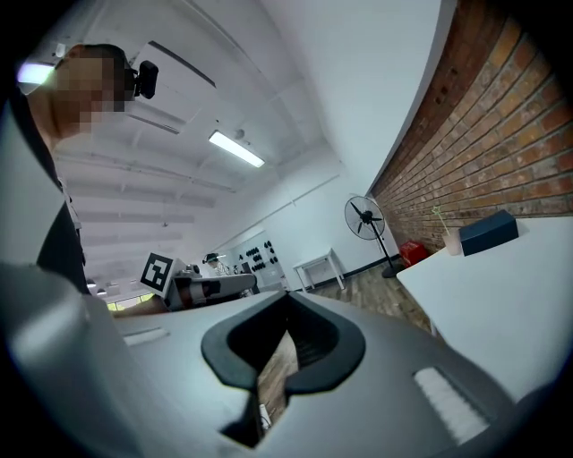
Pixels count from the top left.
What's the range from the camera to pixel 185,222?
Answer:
approximately 152.2 in
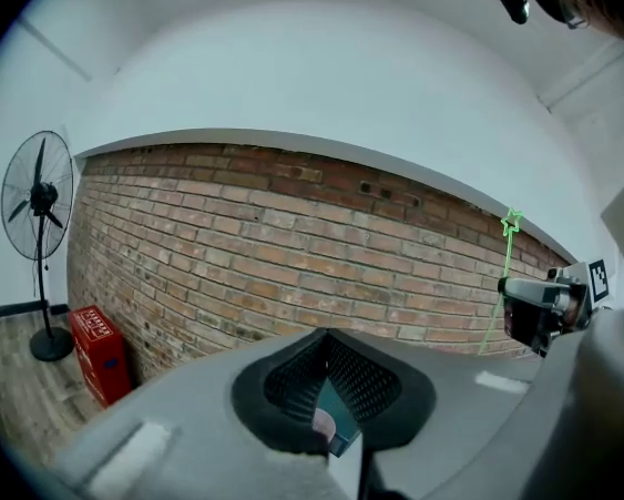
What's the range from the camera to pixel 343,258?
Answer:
approximately 20.8 in
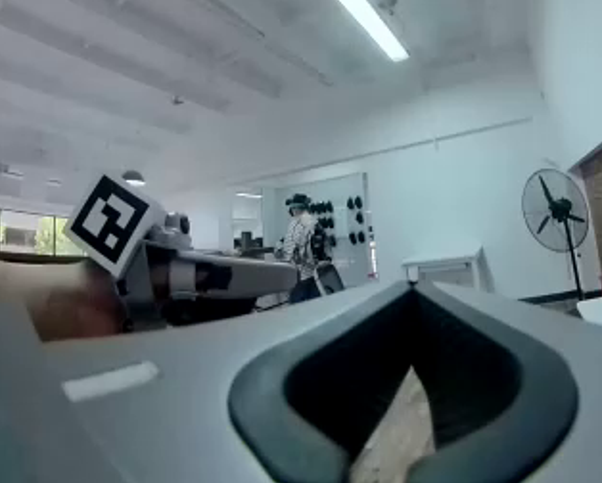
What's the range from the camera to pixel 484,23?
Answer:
approximately 78.5 in
